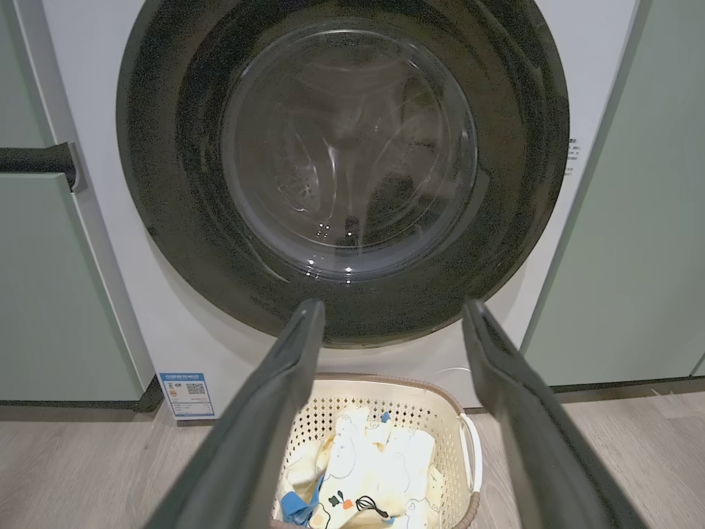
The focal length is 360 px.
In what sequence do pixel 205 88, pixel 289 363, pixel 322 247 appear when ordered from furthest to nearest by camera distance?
pixel 322 247, pixel 205 88, pixel 289 363

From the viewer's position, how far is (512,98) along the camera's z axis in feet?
1.170

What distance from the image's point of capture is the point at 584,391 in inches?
29.51

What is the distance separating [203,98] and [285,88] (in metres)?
0.084

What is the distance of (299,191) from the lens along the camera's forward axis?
18.41 inches

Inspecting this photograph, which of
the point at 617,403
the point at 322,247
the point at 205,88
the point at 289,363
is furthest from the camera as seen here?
the point at 617,403

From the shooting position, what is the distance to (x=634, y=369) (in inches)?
25.49

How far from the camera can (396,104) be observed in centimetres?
40.5

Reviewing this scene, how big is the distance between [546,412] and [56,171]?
544mm

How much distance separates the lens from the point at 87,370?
599 mm

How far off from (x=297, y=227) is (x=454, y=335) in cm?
29.6

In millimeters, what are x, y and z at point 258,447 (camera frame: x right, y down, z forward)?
(-16, 32, 66)

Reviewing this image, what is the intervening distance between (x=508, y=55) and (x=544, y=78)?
0.141ft

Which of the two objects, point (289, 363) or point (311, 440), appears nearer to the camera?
point (289, 363)

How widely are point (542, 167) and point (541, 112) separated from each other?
0.197ft

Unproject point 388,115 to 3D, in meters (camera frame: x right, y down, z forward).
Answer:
(0.041, -0.172, 0.413)

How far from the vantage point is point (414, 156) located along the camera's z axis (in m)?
0.438

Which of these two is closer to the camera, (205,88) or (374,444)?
(205,88)

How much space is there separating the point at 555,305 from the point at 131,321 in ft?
2.102

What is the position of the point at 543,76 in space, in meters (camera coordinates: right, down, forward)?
(0.189, -0.187, 0.333)

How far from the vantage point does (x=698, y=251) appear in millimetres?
503

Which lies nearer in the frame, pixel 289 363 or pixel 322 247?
pixel 289 363

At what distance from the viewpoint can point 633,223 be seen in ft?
1.540
